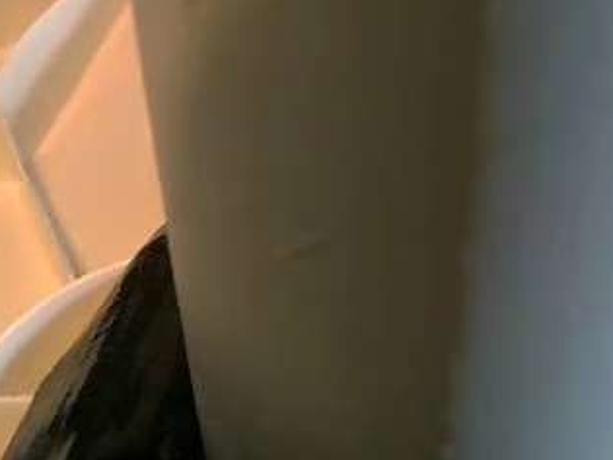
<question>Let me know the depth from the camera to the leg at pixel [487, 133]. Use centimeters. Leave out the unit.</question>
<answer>5</answer>
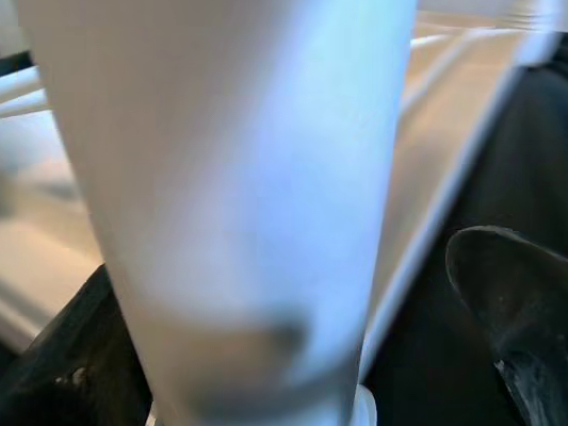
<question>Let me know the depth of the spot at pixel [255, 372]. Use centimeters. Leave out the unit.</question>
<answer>6</answer>
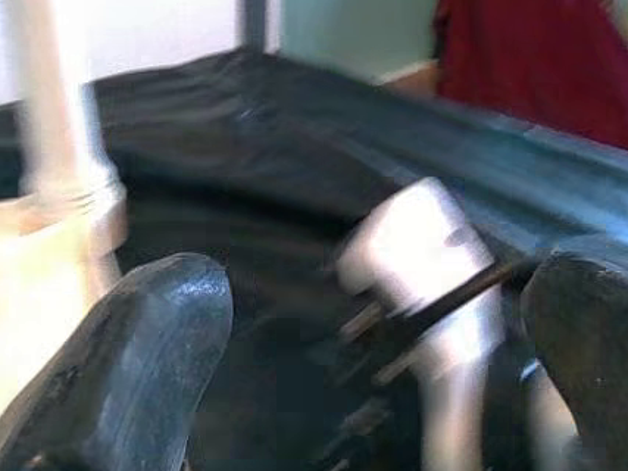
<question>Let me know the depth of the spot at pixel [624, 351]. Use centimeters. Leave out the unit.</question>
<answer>7</answer>
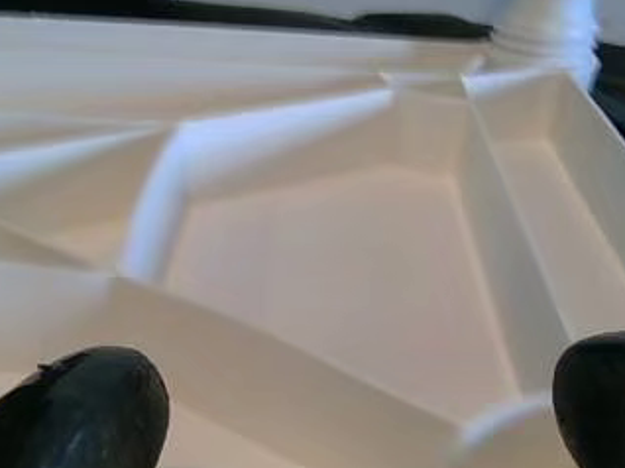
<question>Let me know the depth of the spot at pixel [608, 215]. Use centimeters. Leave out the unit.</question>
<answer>26</answer>
